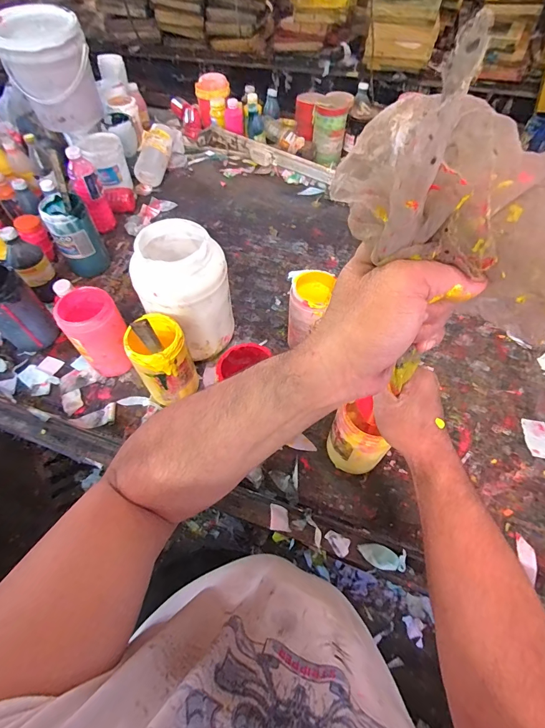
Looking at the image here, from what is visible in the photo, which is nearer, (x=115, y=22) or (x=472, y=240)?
(x=472, y=240)

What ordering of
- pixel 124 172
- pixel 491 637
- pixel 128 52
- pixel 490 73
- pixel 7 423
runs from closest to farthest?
pixel 491 637, pixel 7 423, pixel 124 172, pixel 490 73, pixel 128 52

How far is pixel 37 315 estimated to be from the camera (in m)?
0.68

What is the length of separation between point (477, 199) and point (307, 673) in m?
0.40

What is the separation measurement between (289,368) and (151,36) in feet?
6.41

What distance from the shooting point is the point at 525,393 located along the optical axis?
68.0 centimetres

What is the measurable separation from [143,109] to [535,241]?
53.03 inches

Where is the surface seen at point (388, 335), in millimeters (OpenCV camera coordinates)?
(68, -17, 206)

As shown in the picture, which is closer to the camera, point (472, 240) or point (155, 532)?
point (472, 240)

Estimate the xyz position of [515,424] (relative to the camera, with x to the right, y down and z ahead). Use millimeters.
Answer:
(445, 110, 645)

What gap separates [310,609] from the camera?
0.40 m

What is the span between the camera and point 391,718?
30.2 cm

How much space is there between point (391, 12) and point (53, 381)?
162.1 cm

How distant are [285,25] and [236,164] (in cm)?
69.9

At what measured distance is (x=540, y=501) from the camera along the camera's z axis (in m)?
0.57

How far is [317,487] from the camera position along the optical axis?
1.966 feet

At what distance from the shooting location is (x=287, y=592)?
1.341 feet

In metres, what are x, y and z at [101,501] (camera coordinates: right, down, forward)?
(-0.137, 0.110, 0.282)

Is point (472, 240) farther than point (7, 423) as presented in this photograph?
No

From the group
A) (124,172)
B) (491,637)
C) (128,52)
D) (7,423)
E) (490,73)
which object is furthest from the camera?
(128,52)

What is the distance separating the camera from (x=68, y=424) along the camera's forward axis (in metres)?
0.64

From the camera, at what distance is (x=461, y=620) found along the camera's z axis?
307 mm

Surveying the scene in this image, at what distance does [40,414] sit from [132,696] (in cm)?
53.9
